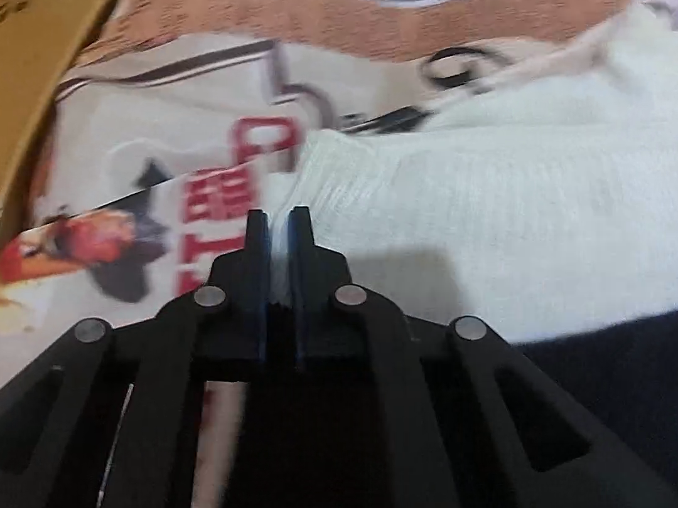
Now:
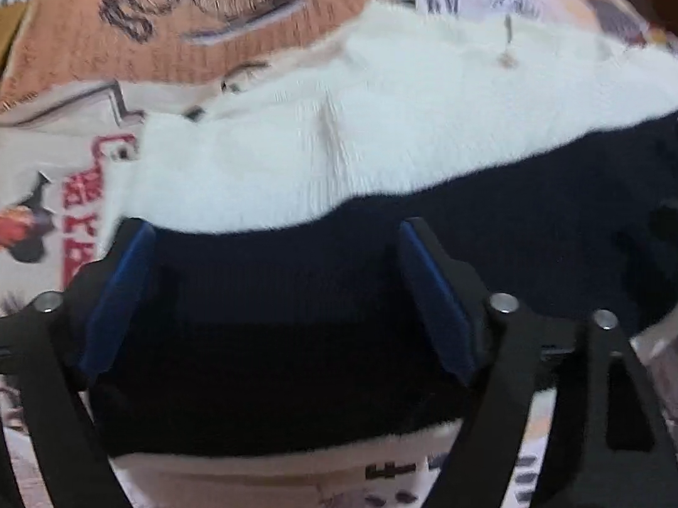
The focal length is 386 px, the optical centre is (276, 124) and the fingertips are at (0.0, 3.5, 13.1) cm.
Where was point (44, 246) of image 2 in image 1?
[147, 279]
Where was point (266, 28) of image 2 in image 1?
[474, 2]
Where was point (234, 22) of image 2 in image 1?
out of view
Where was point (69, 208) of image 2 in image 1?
[192, 224]
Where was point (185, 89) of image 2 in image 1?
[370, 65]
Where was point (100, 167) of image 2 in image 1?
[245, 169]
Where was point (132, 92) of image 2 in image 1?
[296, 57]
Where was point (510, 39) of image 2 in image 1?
out of view
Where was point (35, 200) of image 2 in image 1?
[140, 202]
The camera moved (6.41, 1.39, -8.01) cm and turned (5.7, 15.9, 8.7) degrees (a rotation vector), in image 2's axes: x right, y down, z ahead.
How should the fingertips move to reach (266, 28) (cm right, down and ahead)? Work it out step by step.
In image 1: (474, 2)
Lens distortion: too large to triangulate
Estimated depth ≈ 33.9 cm
Right of the camera ≈ -0.9 cm
Down from the camera ≈ -8.7 cm
From the fingertips = (right, down, depth) − fingertips = (-0.9, -8.7, 33.9) − (0.0, 3.5, 13.1) = (-0.9, -12.2, 20.8) cm
Is that point where the fingertips would close? no
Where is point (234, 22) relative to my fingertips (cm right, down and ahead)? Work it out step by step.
In image 1: out of view, so can't triangulate
Estimated depth ≈ 35.8 cm
Right of the camera ≈ -4.0 cm
Down from the camera ≈ -9.8 cm
From the fingertips = (right, down, depth) − fingertips = (-4.0, -9.8, 35.8) − (0.0, 3.5, 13.1) = (-4.0, -13.3, 22.7) cm
Is that point where the fingertips would close? no
